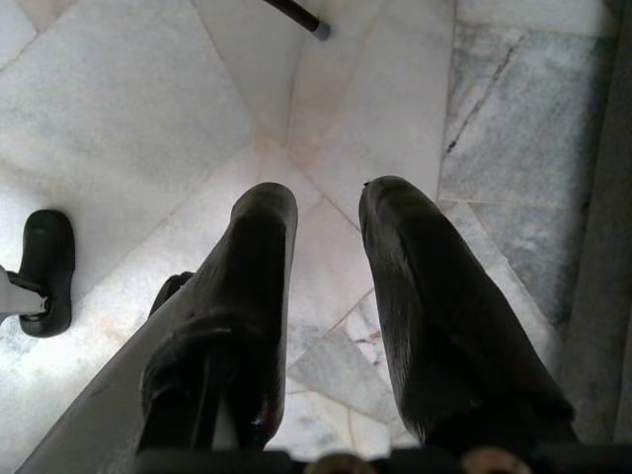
### Quick one: depth of the spot at pixel (228,86), in cm?
63.4 centimetres.

### Tell which is farther away: the spot at pixel (566,215) or the spot at pixel (8,292).
The spot at pixel (566,215).

### Say the depth of the spot at pixel (177,109). (in cm)
63.1 centimetres.

### Say the depth of the spot at pixel (485,91). (in cm)
67.1 centimetres.

### Depth estimate for the spot at pixel (145,123), please. (in cm)
63.0 centimetres.

### How far off is the spot at pixel (87,48) from whoever took this picture, in cm?
61.8 centimetres.

### What's the 3D distance the spot at pixel (566,215) to the spot at pixel (228,86), in cm?
62.2 centimetres.

